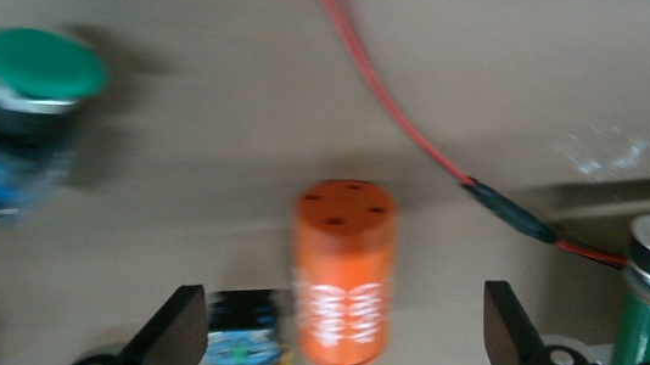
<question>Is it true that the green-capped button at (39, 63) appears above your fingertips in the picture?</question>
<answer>Yes.</answer>
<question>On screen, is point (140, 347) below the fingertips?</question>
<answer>Yes.</answer>
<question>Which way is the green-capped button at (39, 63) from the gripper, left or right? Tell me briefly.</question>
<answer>Should be left.</answer>
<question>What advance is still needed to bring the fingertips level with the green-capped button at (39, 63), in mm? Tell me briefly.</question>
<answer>19 mm or so.</answer>
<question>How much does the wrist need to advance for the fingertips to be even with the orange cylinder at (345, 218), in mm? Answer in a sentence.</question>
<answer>That'd be 45 mm.</answer>
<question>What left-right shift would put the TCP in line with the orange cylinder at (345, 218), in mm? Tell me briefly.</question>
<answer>Something like 4 mm left.</answer>
